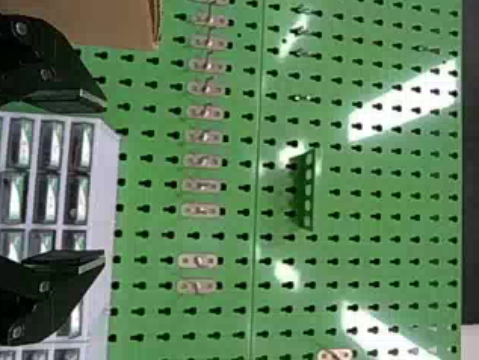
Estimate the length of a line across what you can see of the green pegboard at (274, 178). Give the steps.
Physical size ≈ 85.1 cm
Edges: (121, 178), (460, 178)
Size in the image = 460 − 121 = 339 px
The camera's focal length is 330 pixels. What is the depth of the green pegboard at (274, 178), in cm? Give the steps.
Depth = focal length × physical size / size in the image = 330 × 85.1 / 339 = 82.8 cm
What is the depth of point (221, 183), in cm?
75.3
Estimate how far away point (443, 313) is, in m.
0.82
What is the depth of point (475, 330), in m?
0.99
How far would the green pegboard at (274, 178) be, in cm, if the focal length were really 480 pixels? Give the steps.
Depth = focal length × physical size / size in the image = 480 × 85.1 / 339 = 120.5 cm
